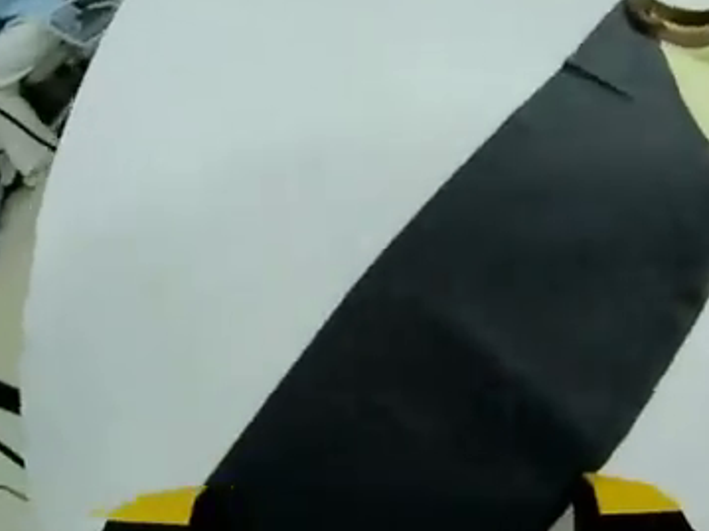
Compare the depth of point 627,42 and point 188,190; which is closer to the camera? point 188,190
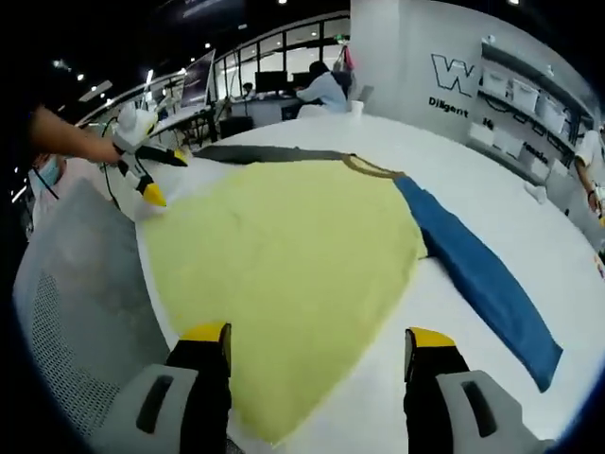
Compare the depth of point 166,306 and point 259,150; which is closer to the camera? point 166,306
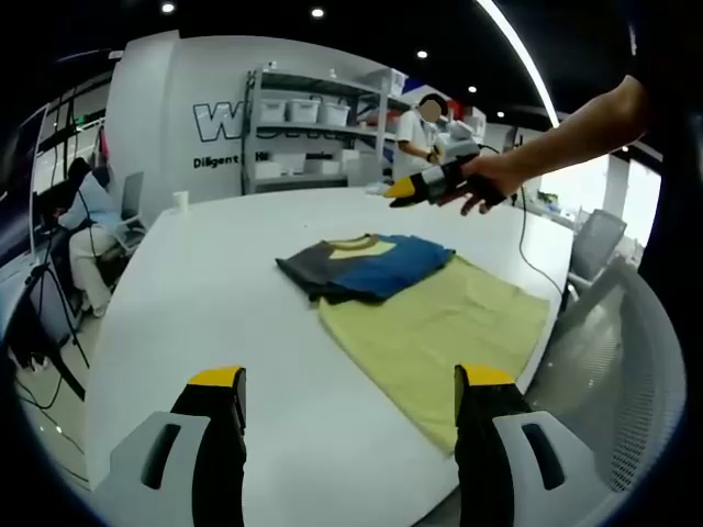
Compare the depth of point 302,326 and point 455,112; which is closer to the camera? point 302,326
